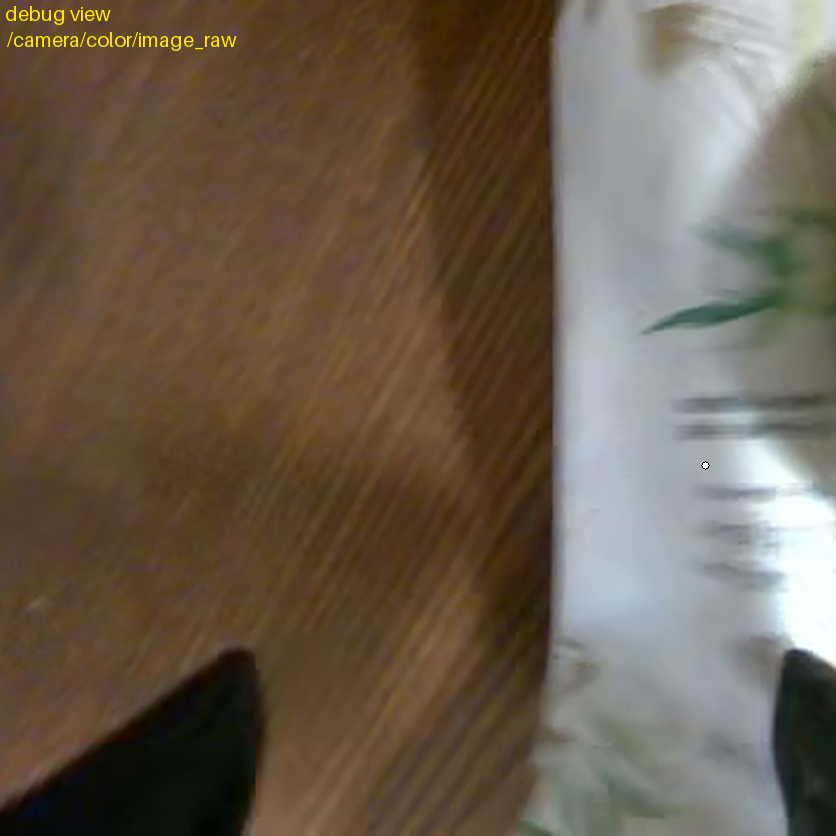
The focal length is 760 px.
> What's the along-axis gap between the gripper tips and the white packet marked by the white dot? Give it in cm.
3.0
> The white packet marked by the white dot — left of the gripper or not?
no
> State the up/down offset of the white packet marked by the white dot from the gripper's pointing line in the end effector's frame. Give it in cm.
up by 1.6
